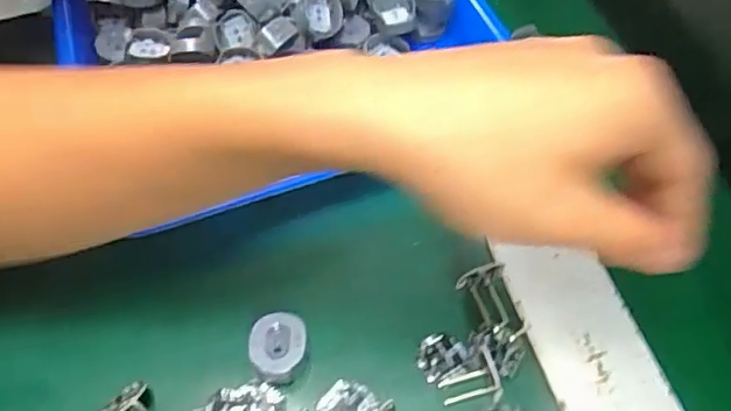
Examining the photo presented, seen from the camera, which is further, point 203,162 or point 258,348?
point 258,348

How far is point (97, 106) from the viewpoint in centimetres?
23.4

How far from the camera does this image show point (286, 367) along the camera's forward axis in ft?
0.941

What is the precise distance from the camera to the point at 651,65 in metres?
0.203

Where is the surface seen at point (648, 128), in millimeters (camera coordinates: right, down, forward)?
(89, -24, 205)

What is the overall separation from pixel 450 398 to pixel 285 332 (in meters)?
0.079

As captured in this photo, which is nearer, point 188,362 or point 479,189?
point 479,189

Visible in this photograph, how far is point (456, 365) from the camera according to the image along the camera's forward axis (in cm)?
29.5

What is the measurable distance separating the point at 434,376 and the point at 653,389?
9.5 cm

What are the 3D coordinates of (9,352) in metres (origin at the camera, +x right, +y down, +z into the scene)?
(-0.161, 0.067, 0.304)

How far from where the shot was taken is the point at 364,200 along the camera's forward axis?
0.350 metres

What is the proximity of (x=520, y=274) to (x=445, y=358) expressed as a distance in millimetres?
57

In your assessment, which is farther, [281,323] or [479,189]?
[281,323]

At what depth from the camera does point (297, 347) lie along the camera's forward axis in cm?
29.2

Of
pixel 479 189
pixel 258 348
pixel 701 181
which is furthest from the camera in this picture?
pixel 258 348

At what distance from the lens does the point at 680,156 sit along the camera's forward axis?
223mm

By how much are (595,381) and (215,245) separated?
0.634 feet

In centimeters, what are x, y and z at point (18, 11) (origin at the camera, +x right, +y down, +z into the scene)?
(-20.2, -11.3, 38.8)

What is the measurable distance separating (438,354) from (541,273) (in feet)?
0.219

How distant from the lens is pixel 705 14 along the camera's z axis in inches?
56.73

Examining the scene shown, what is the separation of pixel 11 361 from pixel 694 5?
1519mm

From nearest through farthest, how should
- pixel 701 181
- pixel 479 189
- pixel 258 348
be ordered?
pixel 479 189
pixel 701 181
pixel 258 348

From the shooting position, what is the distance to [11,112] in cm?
24.7
